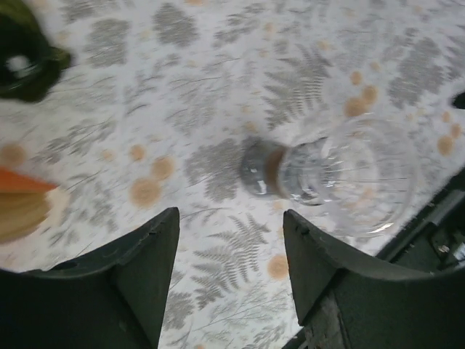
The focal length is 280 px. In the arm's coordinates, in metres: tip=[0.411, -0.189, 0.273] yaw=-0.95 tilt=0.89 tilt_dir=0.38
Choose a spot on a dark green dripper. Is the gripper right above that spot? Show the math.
Dark green dripper: at (22, 62)
Spot straight below the gripper: (179, 188)
Error right in the image ≈ -0.186 m
Error up in the image ≈ 0.150 m
Image right, in the arm's axes = (cos(yaw), sin(yaw)) = (cos(-0.95), sin(-0.95)) = (0.582, -0.813)
Image up, in the arm's axes = (-sin(yaw), cos(yaw)) = (0.813, 0.582)
Move = error right × image right + error up × image up = -0.186 × (0.582, -0.813) + 0.150 × (0.813, 0.582) = (0.014, 0.239) m
Goal = tip + move = (0.411, -0.189) + (0.014, 0.239) = (0.425, 0.050) m
Length of the move = √(0.014² + 0.239²) = 0.239 m
Lined up (within 0.02 m)? 0.239 ≥ 0.02, so no
